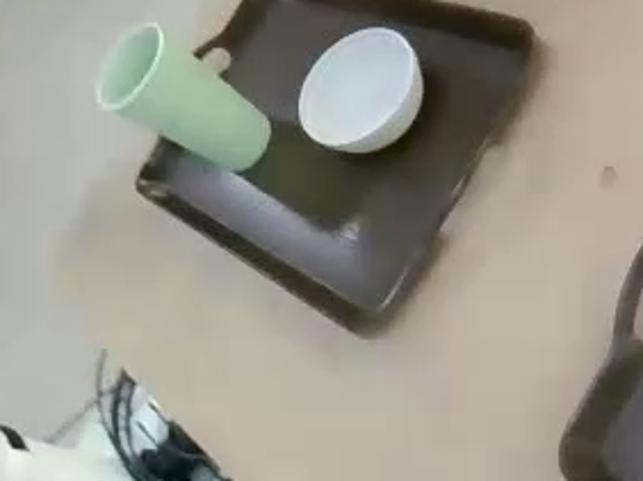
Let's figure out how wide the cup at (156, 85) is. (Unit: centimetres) 7.1 centimetres
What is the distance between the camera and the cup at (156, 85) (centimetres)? 68.2 centimetres
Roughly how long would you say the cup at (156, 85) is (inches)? 6.8 inches
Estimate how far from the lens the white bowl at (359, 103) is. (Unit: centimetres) 68.5 centimetres
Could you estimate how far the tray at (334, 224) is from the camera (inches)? 27.7 inches
